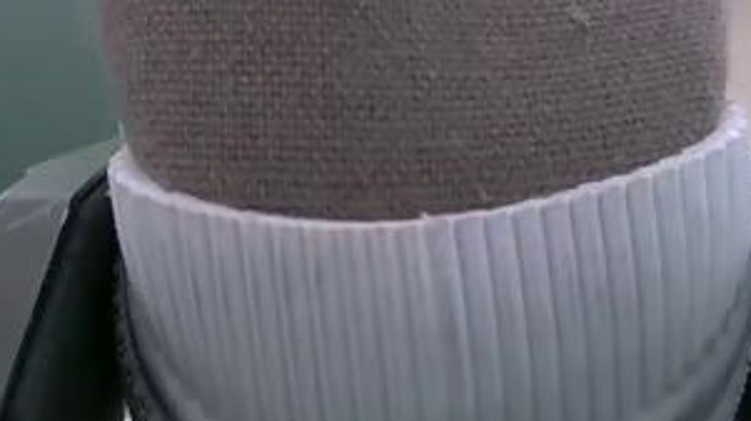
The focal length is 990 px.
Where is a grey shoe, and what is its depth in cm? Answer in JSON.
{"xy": [435, 170], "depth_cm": 6.8}
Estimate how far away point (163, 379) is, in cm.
7.5
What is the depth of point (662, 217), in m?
0.069
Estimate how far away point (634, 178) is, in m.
0.068
